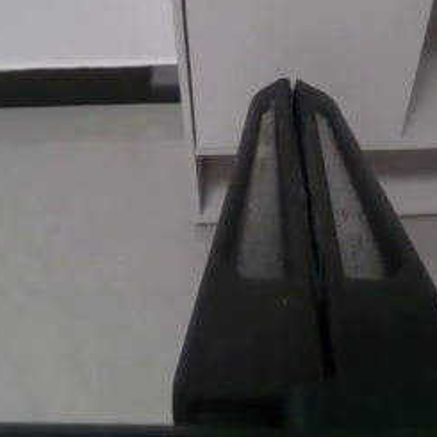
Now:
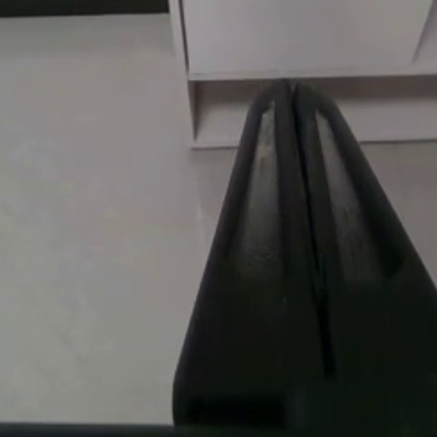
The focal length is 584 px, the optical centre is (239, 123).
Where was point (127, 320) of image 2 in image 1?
[133, 388]
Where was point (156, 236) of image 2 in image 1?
[162, 306]
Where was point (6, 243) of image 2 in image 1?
[18, 313]
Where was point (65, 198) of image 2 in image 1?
[76, 271]
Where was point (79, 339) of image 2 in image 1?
[85, 407]
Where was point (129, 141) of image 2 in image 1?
[138, 218]
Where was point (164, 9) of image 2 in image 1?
[174, 99]
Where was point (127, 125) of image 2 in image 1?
[137, 203]
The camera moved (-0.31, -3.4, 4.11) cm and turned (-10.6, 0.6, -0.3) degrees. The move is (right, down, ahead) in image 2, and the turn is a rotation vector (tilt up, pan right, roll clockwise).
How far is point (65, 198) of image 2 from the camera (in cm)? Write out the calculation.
Match in image 1: (76, 271)
Lens distortion: small
Corrected for the turn = (76, 271) rotated by (10.6, -0.6, 0.3) degrees = (74, 159)
Disparity in y = 159 - 198 = -39 px
Pixels from centre = 159 - 123 = 36 px
Depth = (focal length · move down - pixels from centre · move ahead) / disparity = (584 · (-3.4) - 36 · 4.11) / (-39) = (-1985.6 - 147.96) / (-39) = -2133.56 / (-39) = 54.7 cm
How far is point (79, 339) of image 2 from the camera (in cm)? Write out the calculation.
Match in image 1: (85, 407)
Lens distortion: small
Corrected for the turn = (85, 407) rotated by (10.6, -0.6, 0.3) degrees = (88, 283)
Disparity in y = 283 - 339 = -56 px
Pixels from centre = 283 - 123 = 160 px
Depth = (focal length · move down - pixels from centre · move ahead) / disparity = (584 · (-3.4) - 160 · 4.11) / (-56) = (-1985.6 - 657.6) / (-56) = -2643.2 / (-56) = 47.2 cm
